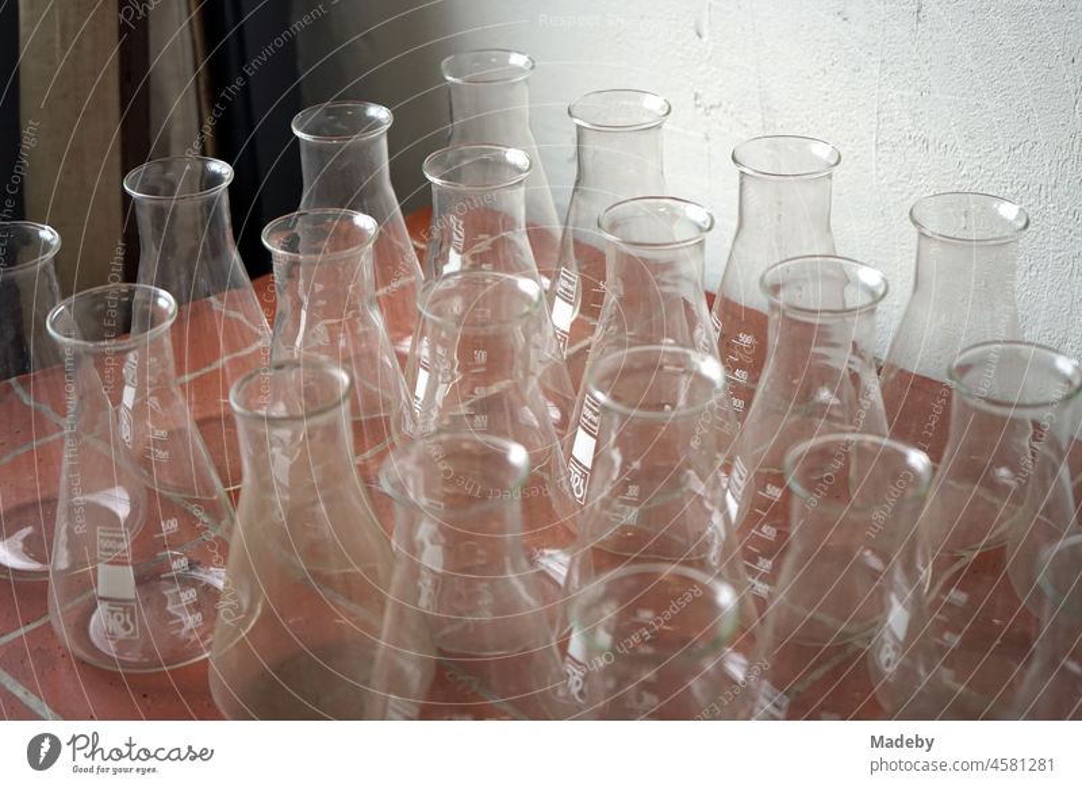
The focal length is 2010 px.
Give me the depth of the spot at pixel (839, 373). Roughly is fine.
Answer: 0.92 m.
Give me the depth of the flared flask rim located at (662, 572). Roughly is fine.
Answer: 0.83 m.
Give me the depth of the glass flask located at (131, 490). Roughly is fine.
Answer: 0.91 m.
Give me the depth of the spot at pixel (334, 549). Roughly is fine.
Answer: 0.82 m.
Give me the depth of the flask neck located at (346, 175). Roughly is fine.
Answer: 1.01 m.
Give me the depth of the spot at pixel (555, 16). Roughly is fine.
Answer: 1.28 m.
